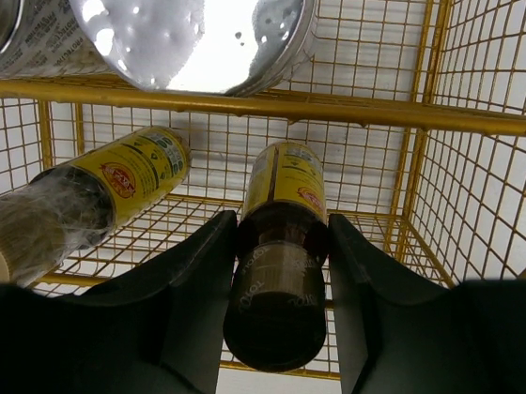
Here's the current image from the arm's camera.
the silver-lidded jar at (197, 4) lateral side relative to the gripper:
left
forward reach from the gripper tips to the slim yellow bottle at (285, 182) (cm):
1.4
